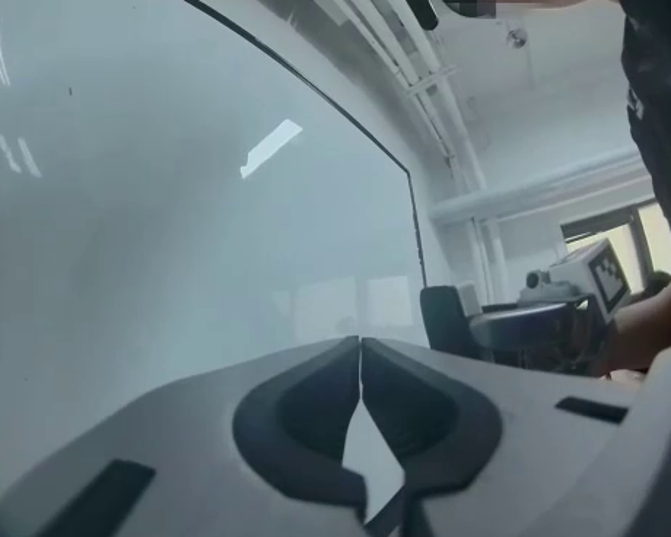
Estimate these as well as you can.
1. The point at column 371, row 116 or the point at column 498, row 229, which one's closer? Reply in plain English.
Comparing the point at column 498, row 229 and the point at column 371, row 116, the smaller distance from the camera belongs to the point at column 371, row 116.
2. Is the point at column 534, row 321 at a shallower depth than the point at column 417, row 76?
yes
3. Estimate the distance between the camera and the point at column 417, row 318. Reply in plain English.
The camera's distance to the point at column 417, row 318 comes out to 0.59 m.
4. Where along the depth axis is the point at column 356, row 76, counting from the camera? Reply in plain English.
By my estimate, the point at column 356, row 76 is 1.20 m from the camera.
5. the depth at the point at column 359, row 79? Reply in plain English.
From where the picture was taken, the point at column 359, row 79 is about 1.23 m away.
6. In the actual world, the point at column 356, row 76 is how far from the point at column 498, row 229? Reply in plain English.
Measured in 3D, the distance from the point at column 356, row 76 to the point at column 498, row 229 is 1.79 m.
